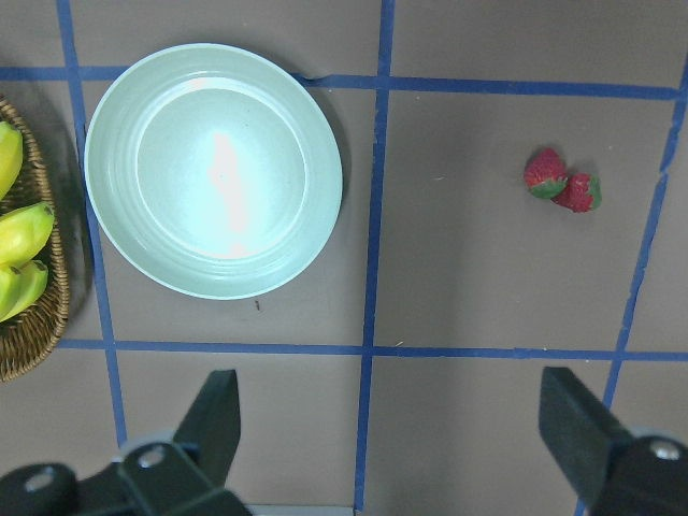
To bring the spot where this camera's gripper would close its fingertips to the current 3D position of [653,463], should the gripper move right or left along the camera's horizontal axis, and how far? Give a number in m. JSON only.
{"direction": "right", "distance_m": 0.045}

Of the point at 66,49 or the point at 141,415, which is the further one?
the point at 141,415

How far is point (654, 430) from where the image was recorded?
506 mm

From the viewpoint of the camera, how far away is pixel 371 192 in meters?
0.418

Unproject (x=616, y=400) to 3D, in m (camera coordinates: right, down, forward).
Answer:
(0.260, 0.142, 0.495)

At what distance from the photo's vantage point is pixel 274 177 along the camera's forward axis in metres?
0.405

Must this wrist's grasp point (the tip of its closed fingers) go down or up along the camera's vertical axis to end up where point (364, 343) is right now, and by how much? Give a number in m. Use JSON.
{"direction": "down", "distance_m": 0.042}

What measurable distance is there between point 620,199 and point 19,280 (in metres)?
0.481

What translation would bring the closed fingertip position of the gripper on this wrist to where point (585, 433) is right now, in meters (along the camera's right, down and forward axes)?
(0.042, 0.002, -0.044)

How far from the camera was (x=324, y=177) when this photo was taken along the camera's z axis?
39.7 centimetres

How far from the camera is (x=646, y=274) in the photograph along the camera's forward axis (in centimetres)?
45.0

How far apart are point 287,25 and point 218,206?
0.150m

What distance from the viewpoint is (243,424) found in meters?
0.496

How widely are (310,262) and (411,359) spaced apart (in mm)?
143

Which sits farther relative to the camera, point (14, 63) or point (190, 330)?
point (190, 330)

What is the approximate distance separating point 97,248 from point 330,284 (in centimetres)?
20.3

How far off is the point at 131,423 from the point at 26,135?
0.935ft

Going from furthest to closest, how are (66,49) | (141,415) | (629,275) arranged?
1. (141,415)
2. (629,275)
3. (66,49)

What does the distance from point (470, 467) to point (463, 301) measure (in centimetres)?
19.0

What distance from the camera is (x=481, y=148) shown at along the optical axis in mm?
408

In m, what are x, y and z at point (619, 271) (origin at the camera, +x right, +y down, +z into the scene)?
(0.238, 0.013, 0.448)

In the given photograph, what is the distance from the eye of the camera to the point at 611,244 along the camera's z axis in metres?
0.439

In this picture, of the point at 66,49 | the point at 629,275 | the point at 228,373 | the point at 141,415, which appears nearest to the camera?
the point at 228,373

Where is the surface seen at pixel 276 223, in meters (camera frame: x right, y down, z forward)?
(-0.063, -0.028, 0.417)

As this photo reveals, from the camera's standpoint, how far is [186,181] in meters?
0.405

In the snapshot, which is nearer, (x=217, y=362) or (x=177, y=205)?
(x=177, y=205)

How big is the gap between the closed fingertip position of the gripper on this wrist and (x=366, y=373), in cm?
32.8
